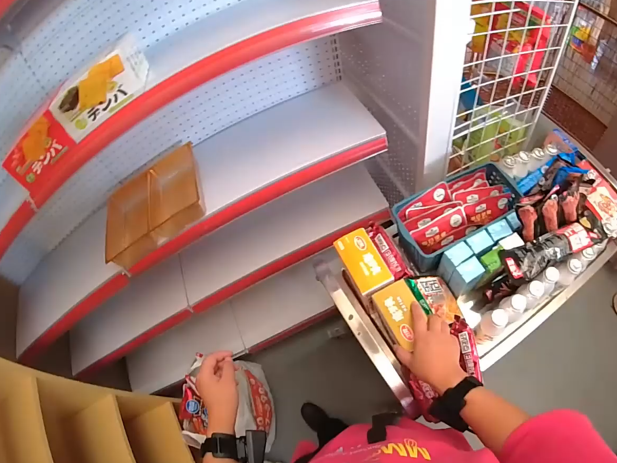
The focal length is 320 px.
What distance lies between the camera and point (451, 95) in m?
0.529

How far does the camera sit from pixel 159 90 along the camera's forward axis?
40.9cm

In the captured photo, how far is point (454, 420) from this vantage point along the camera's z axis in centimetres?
37.4

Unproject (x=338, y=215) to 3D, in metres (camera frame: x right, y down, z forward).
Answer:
(0.102, -0.055, 1.108)

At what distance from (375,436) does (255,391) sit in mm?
925

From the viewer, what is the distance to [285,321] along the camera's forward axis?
4.068ft

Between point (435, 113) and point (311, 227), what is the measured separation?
642mm

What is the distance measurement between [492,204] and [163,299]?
1001 mm

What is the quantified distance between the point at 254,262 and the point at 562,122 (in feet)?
6.259

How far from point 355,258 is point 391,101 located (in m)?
0.497

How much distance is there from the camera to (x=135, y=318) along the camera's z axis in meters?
0.994

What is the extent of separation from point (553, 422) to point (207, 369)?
1.534 feet

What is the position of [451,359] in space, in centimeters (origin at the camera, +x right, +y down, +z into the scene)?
(20.9, 19.2, 42.4)

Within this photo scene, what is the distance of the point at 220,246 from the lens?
1.056 metres

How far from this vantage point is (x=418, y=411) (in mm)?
470

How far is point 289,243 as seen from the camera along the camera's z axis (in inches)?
44.94

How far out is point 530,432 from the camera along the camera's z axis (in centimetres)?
24.7

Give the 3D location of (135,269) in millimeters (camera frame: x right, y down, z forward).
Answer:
(-429, 76, 703)
